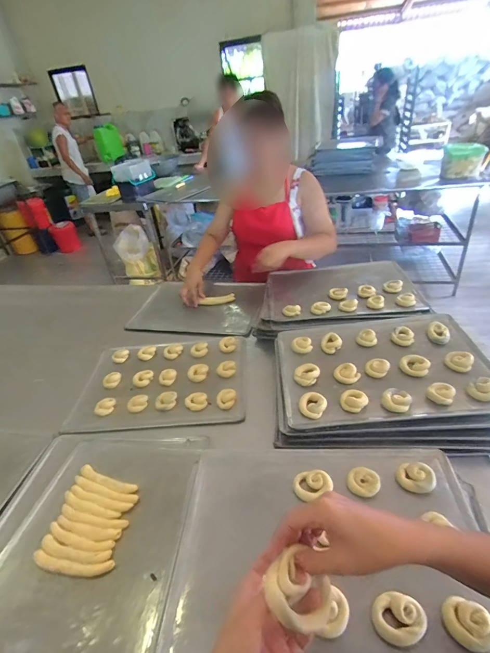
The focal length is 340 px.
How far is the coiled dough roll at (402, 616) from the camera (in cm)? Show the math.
Edge pixels: (399, 592), (399, 648)
True size ≈ 7.0 cm
Apparent size = 648 - 592 = 56 px
Distance from the camera = focal length × true size / apparent size = 340 × 7.0 / 56 = 42.5 cm
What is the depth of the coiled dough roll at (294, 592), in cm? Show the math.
Edge pixels: (298, 544), (298, 633)
True size ≈ 9.0 cm
Apparent size = 633 - 544 = 89 px
Distance from the camera = focal length × true size / apparent size = 340 × 9.0 / 89 = 34.4 cm
